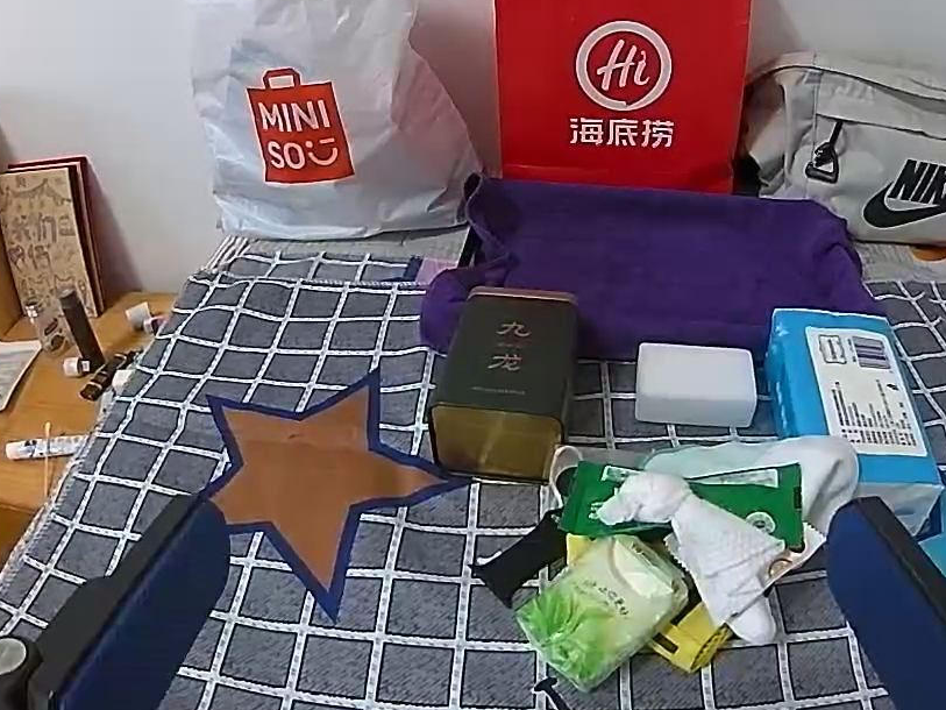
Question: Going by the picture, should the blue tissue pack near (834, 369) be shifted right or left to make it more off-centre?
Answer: Right

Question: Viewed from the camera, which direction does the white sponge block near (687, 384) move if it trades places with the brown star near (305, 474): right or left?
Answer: Left

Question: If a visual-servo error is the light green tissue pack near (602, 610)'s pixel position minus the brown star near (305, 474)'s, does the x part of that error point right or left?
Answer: Right

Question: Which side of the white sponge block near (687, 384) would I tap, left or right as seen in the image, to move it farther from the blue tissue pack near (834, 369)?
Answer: Right

